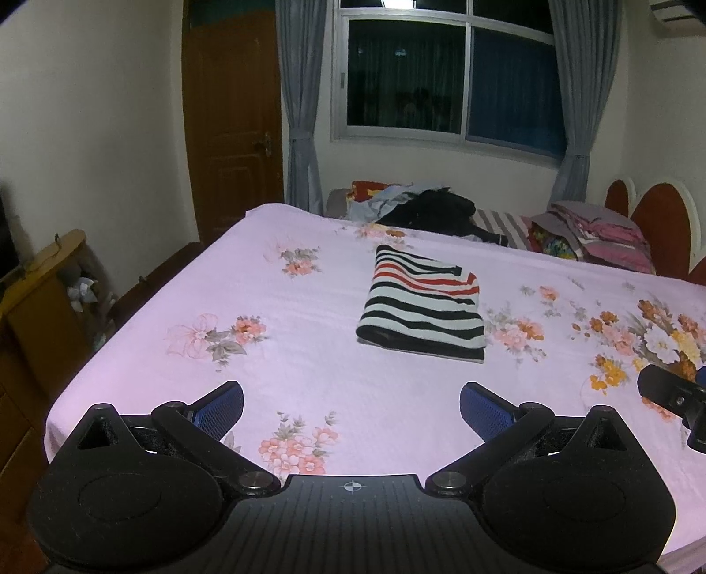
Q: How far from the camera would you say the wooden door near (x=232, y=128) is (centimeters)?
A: 203.1
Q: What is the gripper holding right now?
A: Nothing, it's empty.
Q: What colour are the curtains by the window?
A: The curtains are grey-blue.
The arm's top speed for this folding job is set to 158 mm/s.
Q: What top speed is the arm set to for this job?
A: The arm's top speed is set to 158 mm/s.
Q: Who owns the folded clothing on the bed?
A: The photo can't show who owns it, so I can't tell.
